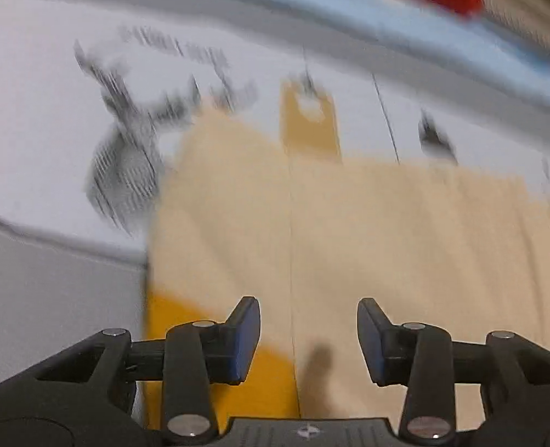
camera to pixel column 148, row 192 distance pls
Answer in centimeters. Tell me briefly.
The depth of pixel column 148, row 192 is 28.3cm.
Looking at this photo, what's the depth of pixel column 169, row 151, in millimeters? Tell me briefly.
From the viewpoint of this photo, pixel column 169, row 151 is 311mm away.
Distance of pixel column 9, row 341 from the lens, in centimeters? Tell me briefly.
The camera is separated from pixel column 9, row 341 by 19.2cm.
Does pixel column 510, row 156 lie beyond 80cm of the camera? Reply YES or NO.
NO.
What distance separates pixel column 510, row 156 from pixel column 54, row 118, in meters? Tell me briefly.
The Euclidean distance from pixel column 510, row 156 to pixel column 54, row 118 measures 0.562m.
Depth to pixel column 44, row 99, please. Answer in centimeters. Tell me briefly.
The distance from the camera to pixel column 44, row 99 is 30.0cm.
